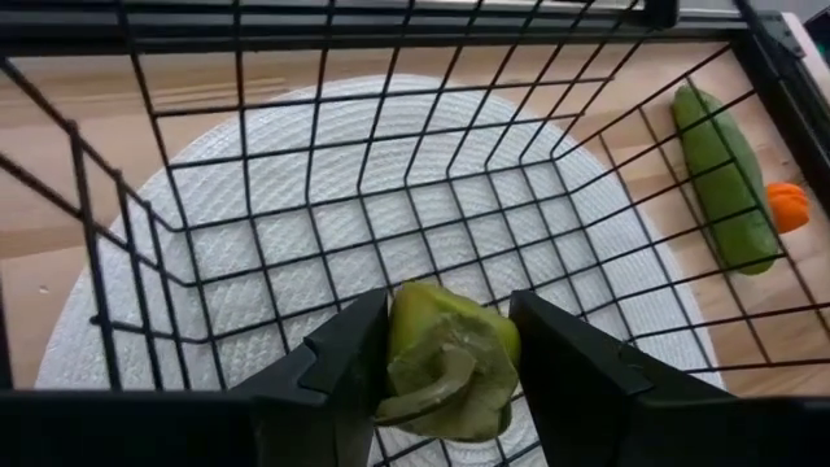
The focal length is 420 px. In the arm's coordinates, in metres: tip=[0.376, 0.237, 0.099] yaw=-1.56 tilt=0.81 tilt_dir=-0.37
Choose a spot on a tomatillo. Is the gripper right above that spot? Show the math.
Tomatillo: pixel (446, 357)
Where the gripper would land: (361, 354)
Error right in the image ≈ -0.012 m (as if seen from straight overhead; perspective puts the point's pixel right of the landing spot)
Error up in the image ≈ -0.014 m
Image right, in the arm's axes = (cos(yaw), sin(yaw)) = (cos(-1.56), sin(-1.56)) = (0.011, -1.000)
Image up, in the arm's axes = (-sin(yaw), cos(yaw)) = (1.000, 0.011)
Move = error right * image right + error up * image up = -0.012 * (0.011, -1.000) + (-0.014) * (1.000, 0.011) = (-0.014, 0.012) m
Target = tip + move = (0.376, 0.237) + (-0.014, 0.012) = (0.362, 0.249) m
Distance to move = sqrt((-0.014)^2 + 0.012^2) = 0.018 m
Lined up (within 0.02 m)? 0.018 < 0.02, so yes
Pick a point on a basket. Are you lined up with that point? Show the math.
Basket: pixel (388, 195)
Where the gripper would land: (361, 354)
Error right in the image ≈ 0.010 m
Error up in the image ≈ 0.085 m
Image right, in the arm's axes = (cos(yaw), sin(yaw)) = (cos(-1.56), sin(-1.56)) = (0.011, -1.000)
Image up, in the arm's axes = (-sin(yaw), cos(yaw)) = (1.000, 0.011)
Move = error right * image right + error up * image up = 0.010 * (0.011, -1.000) + 0.085 * (1.000, 0.011) = (0.085, -0.009) m
Target = tip + move = (0.376, 0.237) + (0.085, -0.009) = (0.461, 0.228) m
Distance to move = sqrt(0.085^2 + (-0.009)^2) = 0.085 m
Lined up (within 0.02 m)? 0.085 >= 0.02, so no
